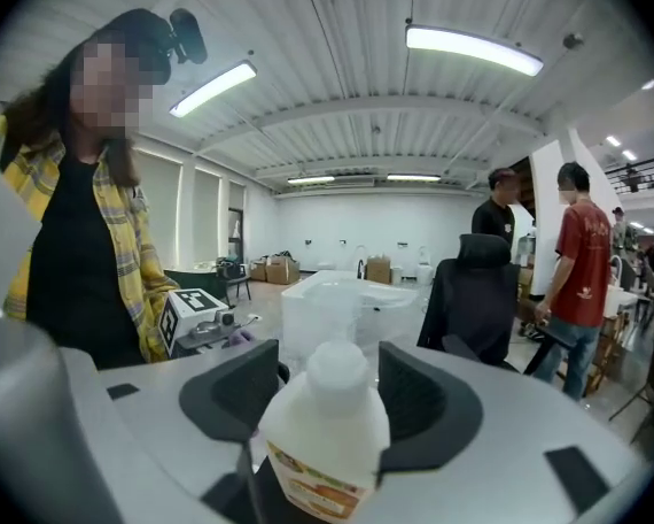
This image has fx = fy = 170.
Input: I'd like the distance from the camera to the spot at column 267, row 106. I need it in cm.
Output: 183.7
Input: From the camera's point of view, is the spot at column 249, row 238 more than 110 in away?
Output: yes
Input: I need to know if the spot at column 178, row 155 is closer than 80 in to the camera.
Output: no
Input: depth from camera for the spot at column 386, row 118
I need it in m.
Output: 2.090
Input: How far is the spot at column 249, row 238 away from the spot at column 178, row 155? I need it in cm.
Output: 276.6
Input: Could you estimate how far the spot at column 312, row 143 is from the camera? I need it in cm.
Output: 291.1
